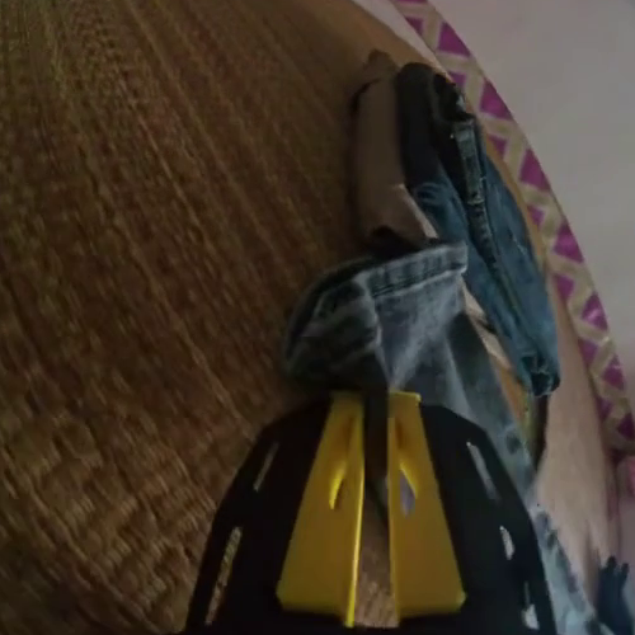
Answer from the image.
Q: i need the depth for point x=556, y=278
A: The camera is 60.3 inches from point x=556, y=278.
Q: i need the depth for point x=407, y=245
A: The camera is 8.4 inches from point x=407, y=245.
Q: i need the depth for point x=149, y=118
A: The camera is 6.1 inches from point x=149, y=118.
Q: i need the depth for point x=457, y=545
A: The camera is 2.3 inches from point x=457, y=545.
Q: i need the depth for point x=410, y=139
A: The camera is 10.2 inches from point x=410, y=139.
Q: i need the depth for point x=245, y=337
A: The camera is 5.8 inches from point x=245, y=337.
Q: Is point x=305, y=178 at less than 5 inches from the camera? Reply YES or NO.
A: NO
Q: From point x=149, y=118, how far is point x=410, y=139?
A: My estimate is 7.3 inches.
